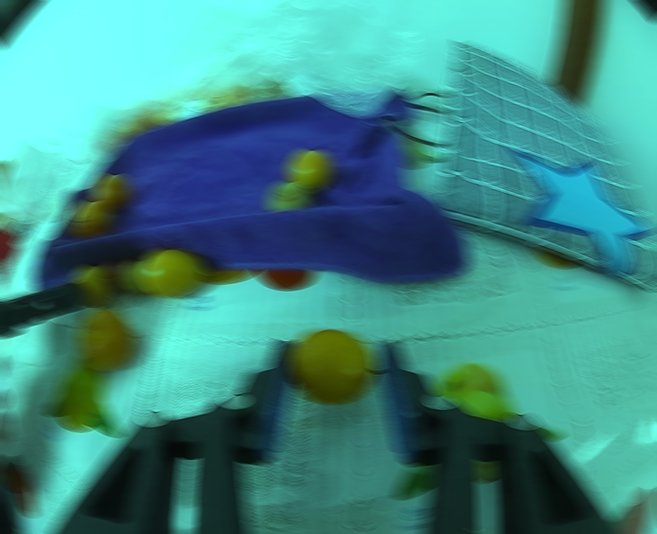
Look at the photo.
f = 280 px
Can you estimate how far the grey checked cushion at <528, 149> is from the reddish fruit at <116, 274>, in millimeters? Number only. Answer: 380
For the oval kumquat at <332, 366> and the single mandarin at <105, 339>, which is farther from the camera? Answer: single mandarin
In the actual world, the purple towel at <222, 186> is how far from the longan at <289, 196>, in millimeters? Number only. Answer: 91
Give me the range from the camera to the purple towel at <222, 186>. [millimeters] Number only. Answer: 232
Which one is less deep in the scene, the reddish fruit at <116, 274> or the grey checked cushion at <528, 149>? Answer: reddish fruit
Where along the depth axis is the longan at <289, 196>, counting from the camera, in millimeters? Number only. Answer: 177
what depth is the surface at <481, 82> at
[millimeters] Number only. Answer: 239
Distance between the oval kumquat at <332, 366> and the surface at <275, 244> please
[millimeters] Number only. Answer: 86
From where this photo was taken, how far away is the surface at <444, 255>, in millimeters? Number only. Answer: 155
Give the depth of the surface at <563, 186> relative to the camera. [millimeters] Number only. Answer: 181
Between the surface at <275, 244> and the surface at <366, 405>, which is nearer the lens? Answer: surface at <366, 405>
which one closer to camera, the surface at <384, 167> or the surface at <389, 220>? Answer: surface at <389, 220>
